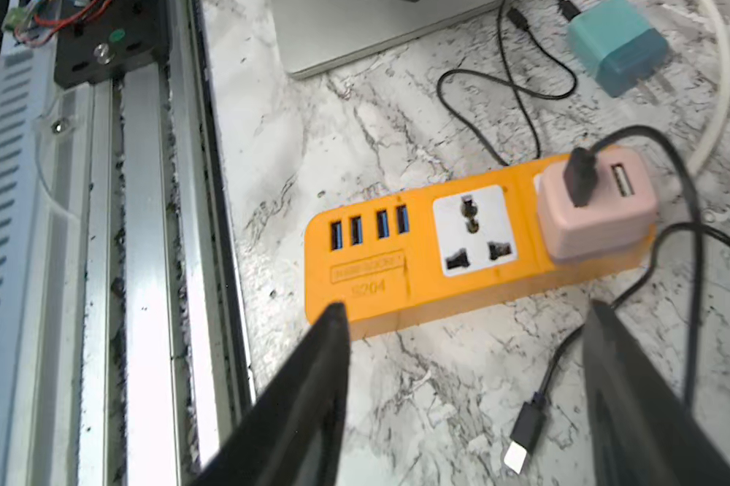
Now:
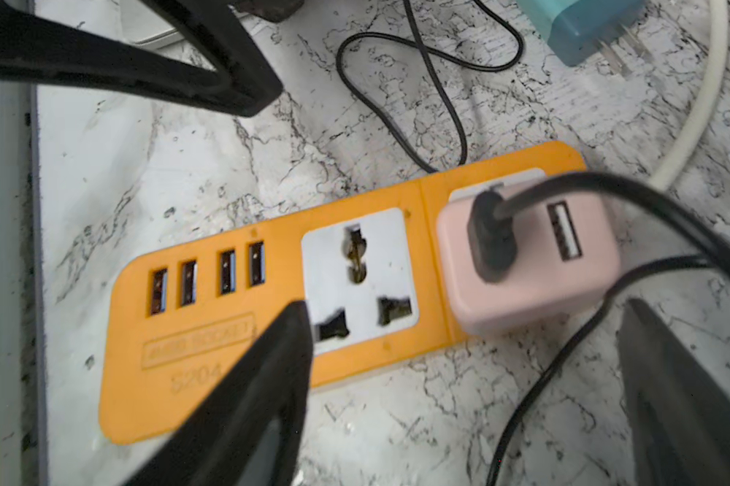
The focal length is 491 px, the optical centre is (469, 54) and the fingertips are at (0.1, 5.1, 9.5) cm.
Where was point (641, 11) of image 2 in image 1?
[666, 57]
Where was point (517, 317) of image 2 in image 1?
[595, 232]
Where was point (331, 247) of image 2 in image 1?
[453, 209]
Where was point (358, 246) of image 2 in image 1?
[471, 209]
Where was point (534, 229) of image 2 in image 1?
[603, 178]
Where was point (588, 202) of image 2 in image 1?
[636, 164]
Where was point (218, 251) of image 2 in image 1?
[375, 210]
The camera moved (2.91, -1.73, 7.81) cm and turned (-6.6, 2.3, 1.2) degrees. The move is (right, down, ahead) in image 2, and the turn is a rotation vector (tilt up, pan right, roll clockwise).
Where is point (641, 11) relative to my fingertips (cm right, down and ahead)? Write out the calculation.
Same point in image 1: (666, 57)
Lens distortion: small, but non-square pixels can throw off triangulation
Depth ≈ 22.0 cm
Right of the camera = (x − centre x) × depth ÷ focal length = (641 − 469) × 22.0 ÷ 491 = 7.7 cm
Down from the camera = (y − centre y) × depth ÷ focal length = (11 − 54) × 22.0 ÷ 491 = -1.9 cm
From the fingertips = (right, down, depth) − fingertips = (7.7, -1.9, 22.0) − (0.1, 5.1, 9.5) = (7.6, -7.0, 12.5) cm
If I closed now, would that point be between the fingertips? no
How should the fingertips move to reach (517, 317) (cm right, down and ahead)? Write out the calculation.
Same point in image 1: (595, 232)
Lens distortion: small
With the camera's turn undone = (595, 232) rotated by (6.6, -2.3, -1.2) degrees = (573, 167)
Disparity in y = 167 − 317 = -150 px
Pixels from centre = 167 − 54 = 113 px
Depth = (focal length × move down − pixels from centre × move ahead) ÷ disparity = (491 × (-1.73) − 113 × 7.81) ÷ (-150) = (-849.43 − 882.53) ÷ (-150) = -1731.96 ÷ (-150) = 11.5 cm
Right of the camera ≈ 1.1 cm
Down from the camera ≈ 5.8 cm
From the fingertips = (right, down, depth) − fingertips = (1.1, 5.8, 11.5) − (0.1, 5.1, 9.5) = (1.0, 0.7, 2.0) cm
If I closed now, would that point be between the fingertips? maybe
